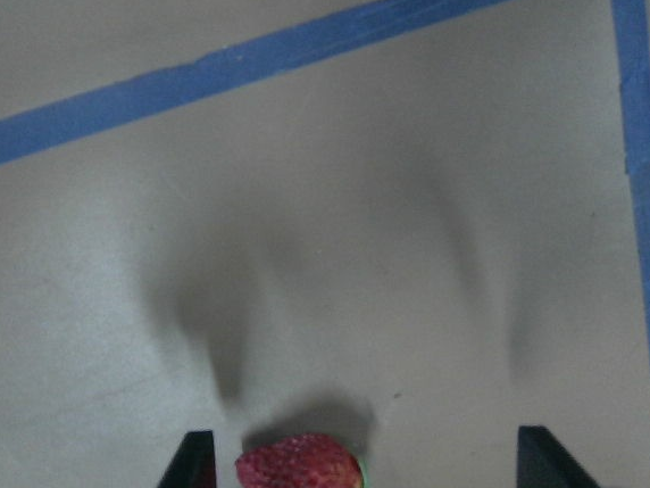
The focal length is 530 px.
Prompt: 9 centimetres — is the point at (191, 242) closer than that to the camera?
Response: no

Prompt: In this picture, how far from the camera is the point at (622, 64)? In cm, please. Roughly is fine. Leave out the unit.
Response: 15

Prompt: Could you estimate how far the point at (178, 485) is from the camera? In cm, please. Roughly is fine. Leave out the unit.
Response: 12

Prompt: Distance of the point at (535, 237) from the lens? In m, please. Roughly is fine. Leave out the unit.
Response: 0.16

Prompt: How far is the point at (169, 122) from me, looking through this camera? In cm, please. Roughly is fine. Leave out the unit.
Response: 14

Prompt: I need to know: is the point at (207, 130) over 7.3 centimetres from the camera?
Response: yes

